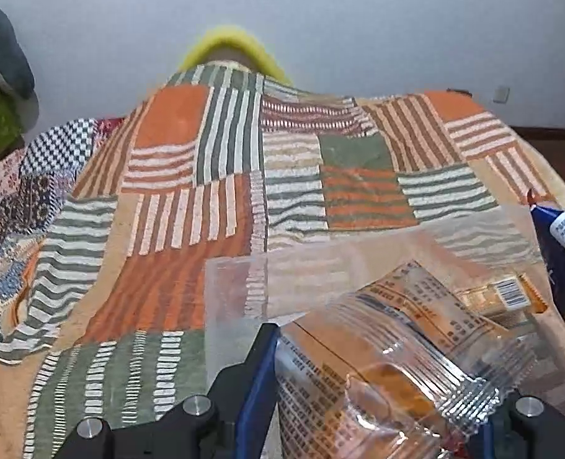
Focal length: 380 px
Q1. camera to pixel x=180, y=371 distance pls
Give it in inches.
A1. 10.3 inches

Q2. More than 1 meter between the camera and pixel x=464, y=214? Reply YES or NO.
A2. NO

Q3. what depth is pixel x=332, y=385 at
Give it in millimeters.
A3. 92 millimeters

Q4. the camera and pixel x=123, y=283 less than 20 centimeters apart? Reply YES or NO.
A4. NO

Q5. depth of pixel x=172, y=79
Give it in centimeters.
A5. 72.2 centimeters

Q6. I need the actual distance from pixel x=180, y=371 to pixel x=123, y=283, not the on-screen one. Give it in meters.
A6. 0.190 meters

